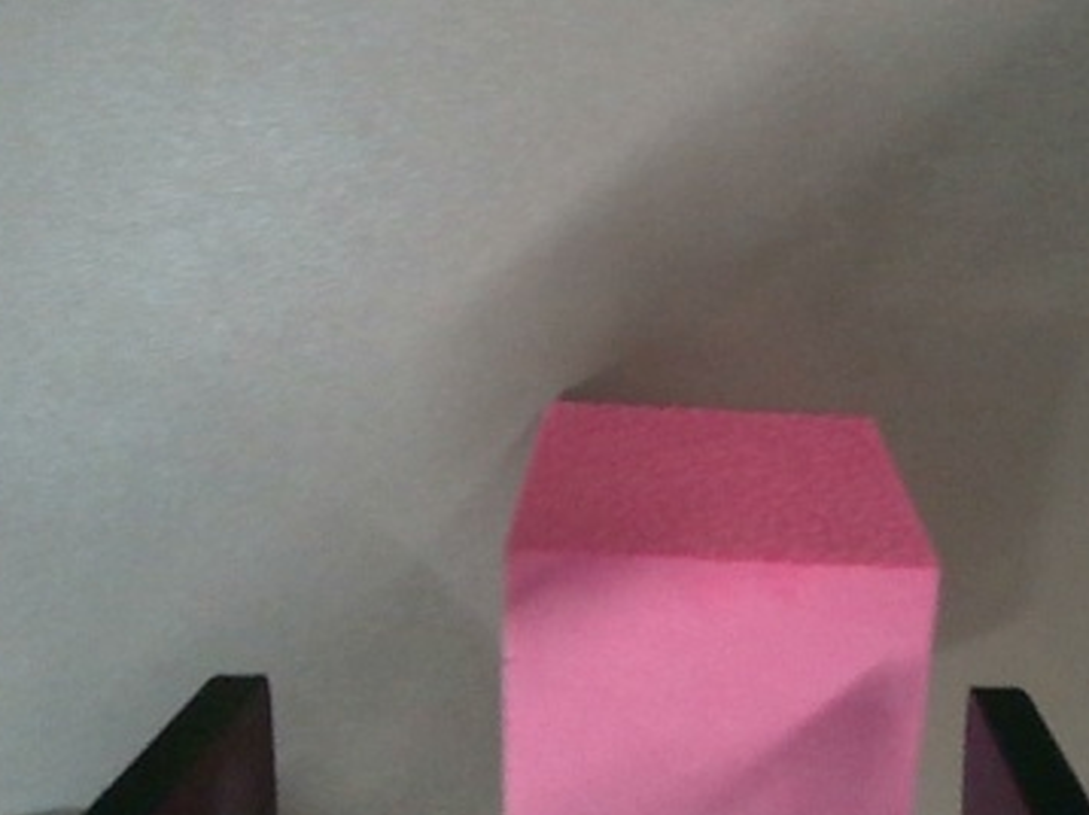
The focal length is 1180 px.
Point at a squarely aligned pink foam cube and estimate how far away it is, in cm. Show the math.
Position in the image: (722, 570)
Edge pixels: (504, 647), (927, 663)
Size in the image = sqrt((927 - 504)**2 + (663 - 647)**2) = 423 px
Real size ~ 6.0 cm
Distance = focal length * real size / size in the image = 1180 * 6.0 / 423 = 16.7 cm
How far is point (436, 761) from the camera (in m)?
0.24
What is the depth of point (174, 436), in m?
0.22
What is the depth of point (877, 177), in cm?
20.8
